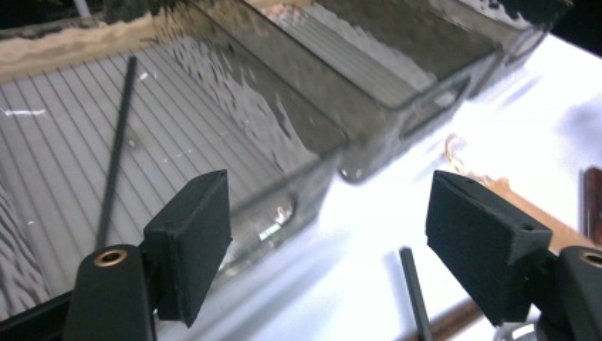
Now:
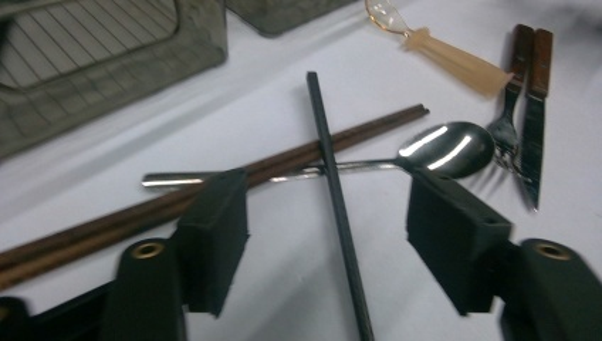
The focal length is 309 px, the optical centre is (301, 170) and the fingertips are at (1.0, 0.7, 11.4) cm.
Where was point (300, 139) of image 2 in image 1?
[397, 324]
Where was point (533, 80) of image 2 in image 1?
out of view
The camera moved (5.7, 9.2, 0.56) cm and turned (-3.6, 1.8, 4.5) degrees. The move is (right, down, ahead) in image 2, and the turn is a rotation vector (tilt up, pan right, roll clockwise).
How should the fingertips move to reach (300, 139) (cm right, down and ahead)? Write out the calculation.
Match in image 1: (397, 324)
Lens distortion: small
Without the rotation = (397, 324) rotated by (3.6, -1.8, -4.5) degrees = (395, 292)
Parallax in y = 292 - 139 = 153 px
Pixels from centre = 292 - 170 = 122 px
Depth = (focal length · move down - pixels from centre · move ahead) / parallax = (309 · 9.2 - 122 · 0.56) / 153 = (2842.8 - 68.32) / 153 = 2774.48 / 153 = 18.1 cm
Right of the camera = (x - centre x) · depth / focal length = (300 - 301) · 18.1 / 309 = -0.1 cm
Down from the camera = (y - centre y) · depth / focal length = (139 - 170) · 18.1 / 309 = -1.8 cm
Offset = (right, down, depth) - fingertips = (-0.1, -1.8, 18.1) - (1.0, 0.7, 11.4) = (-1.1, -2.5, 6.7) cm
Between the fingers? no
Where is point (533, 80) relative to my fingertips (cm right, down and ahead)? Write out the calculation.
Match in image 1: out of view, so can't triangulate
Depth ≈ 23.1 cm
Right of the camera ≈ 17.5 cm
Down from the camera ≈ -6.8 cm
Offset = (right, down, depth) - fingertips = (17.5, -6.8, 23.1) - (1.0, 0.7, 11.4) = (16.5, -7.5, 11.7) cm
Between the fingers? no
